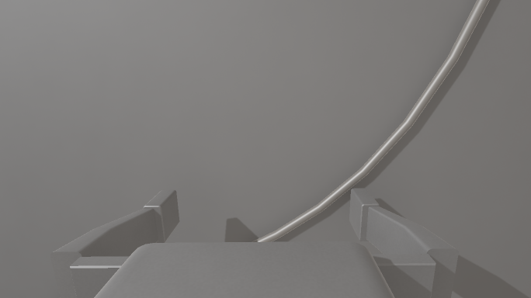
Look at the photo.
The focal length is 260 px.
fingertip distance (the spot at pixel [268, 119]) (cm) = 5.5
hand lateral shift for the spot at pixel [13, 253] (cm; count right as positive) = -21.8
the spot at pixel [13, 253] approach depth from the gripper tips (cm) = 4.6
